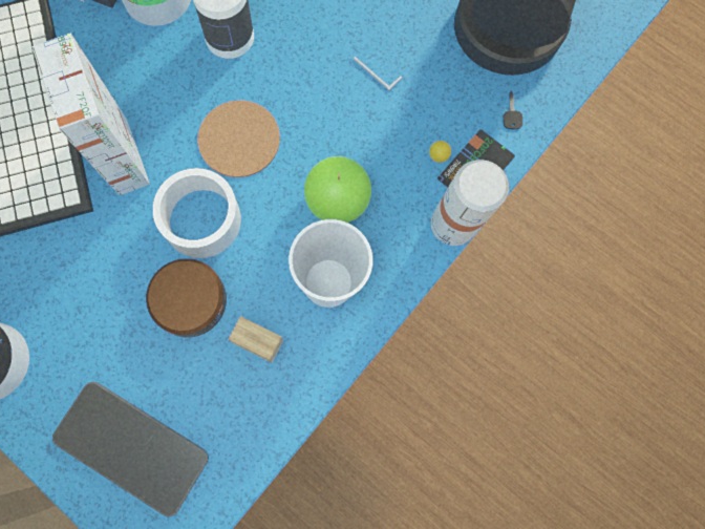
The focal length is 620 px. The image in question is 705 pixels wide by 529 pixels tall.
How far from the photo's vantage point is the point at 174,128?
2.438 ft

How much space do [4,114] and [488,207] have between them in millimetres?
574

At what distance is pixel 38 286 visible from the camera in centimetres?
68.9

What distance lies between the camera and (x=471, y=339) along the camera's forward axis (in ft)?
5.437

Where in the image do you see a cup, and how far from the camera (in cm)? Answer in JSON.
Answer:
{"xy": [330, 261], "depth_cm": 71.1}

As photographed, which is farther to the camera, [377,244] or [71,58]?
[377,244]

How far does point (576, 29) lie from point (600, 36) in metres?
0.031

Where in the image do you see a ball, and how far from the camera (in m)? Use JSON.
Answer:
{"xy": [440, 151], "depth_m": 0.728}

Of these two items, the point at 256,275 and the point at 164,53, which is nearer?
the point at 256,275

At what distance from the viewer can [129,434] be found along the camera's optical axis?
0.650 metres

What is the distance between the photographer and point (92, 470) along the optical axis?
2.123ft

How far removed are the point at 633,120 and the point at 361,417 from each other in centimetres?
115.1

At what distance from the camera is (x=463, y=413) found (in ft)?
5.288

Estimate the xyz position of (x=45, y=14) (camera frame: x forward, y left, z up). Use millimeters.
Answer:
(754, 387, 316)

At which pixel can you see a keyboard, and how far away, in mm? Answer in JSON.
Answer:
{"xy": [13, 121], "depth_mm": 716}

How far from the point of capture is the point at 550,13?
671 millimetres

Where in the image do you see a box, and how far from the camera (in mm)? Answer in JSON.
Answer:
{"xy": [89, 113], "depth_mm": 550}

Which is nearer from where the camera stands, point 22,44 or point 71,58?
point 71,58

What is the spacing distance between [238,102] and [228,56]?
6.5 cm

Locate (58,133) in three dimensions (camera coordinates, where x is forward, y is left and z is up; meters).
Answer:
(0.715, 0.351, 0.156)

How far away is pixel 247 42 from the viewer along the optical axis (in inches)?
29.82
